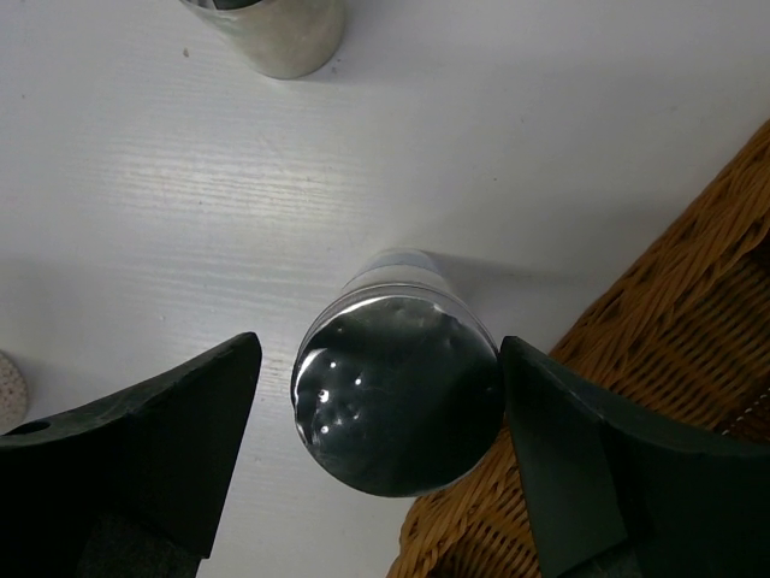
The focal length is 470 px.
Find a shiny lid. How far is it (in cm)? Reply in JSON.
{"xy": [397, 395], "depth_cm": 12.0}
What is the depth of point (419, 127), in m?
0.252
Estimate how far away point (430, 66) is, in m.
0.247
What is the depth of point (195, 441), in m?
0.106
